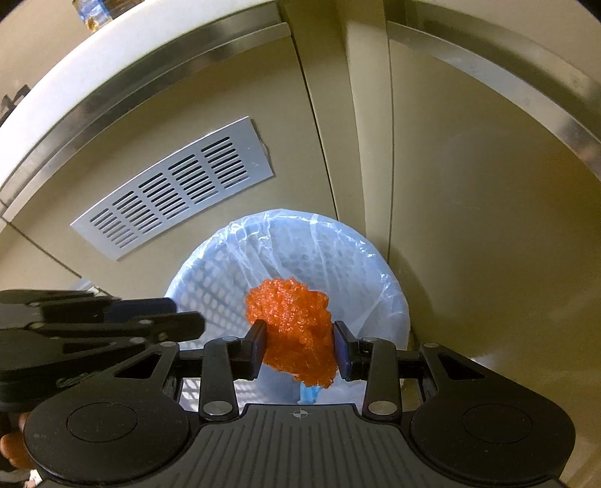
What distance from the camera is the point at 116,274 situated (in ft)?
1.046

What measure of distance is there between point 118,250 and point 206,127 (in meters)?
0.186

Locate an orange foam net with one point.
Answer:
(289,319)

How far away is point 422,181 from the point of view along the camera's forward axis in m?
0.202

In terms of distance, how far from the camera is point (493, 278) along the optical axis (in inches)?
5.98

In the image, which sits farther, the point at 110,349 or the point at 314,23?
the point at 314,23

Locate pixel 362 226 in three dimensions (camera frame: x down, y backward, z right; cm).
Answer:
(-5.2, -43.1, 10.1)

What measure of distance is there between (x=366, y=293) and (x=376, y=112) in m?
0.171

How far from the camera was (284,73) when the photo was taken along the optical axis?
20.4 cm

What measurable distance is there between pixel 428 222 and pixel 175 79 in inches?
9.56

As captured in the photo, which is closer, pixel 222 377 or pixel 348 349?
pixel 222 377

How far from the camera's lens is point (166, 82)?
0.568 feet

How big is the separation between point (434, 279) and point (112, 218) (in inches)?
13.52

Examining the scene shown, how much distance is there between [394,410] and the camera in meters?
0.056

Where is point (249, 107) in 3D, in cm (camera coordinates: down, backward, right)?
(-13.6, -22.2, -4.4)

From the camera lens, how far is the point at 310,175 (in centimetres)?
31.4

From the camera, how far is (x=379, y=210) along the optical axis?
34.2cm

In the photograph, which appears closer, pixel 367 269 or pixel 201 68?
pixel 201 68
